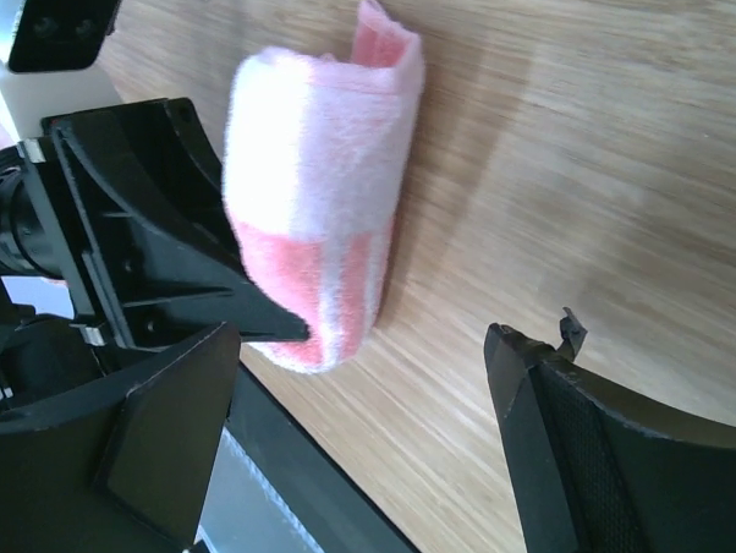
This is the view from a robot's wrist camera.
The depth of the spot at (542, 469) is 11 centimetres.
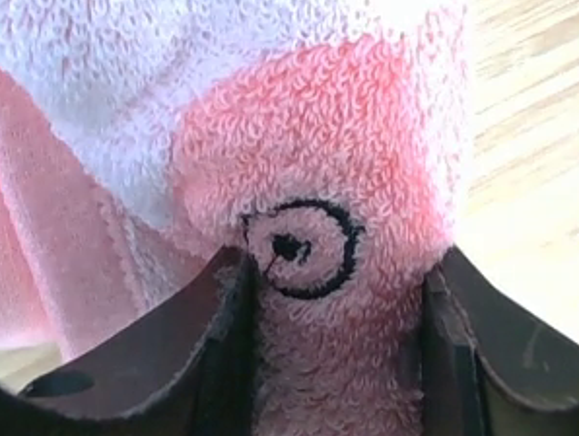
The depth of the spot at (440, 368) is 8 centimetres.
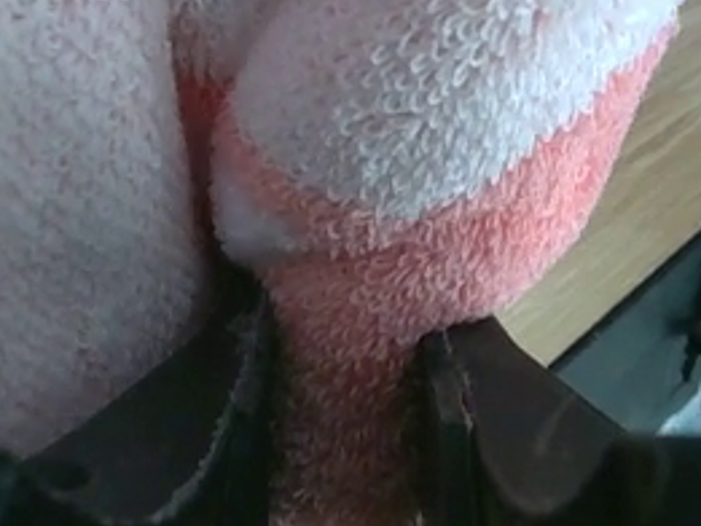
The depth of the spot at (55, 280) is 11 centimetres.
